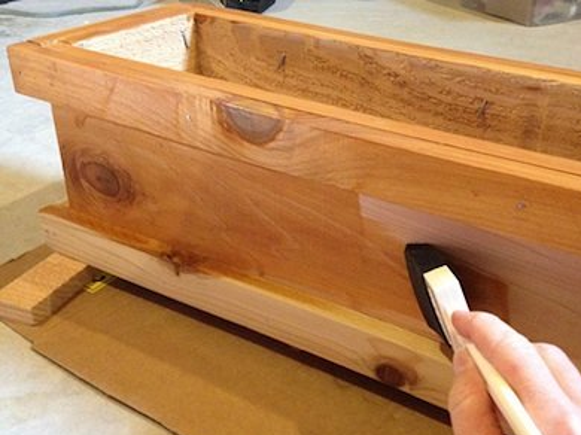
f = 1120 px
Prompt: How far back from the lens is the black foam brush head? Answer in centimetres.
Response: approximately 80.3 cm

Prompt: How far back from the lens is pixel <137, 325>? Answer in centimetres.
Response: approximately 100.7 cm

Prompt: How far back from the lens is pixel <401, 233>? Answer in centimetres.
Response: approximately 82.7 cm

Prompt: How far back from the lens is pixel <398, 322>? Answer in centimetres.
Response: approximately 87.7 cm

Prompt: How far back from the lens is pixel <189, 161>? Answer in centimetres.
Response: approximately 90.6 cm

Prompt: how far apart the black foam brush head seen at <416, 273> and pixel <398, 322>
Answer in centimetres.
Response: approximately 8.4 cm

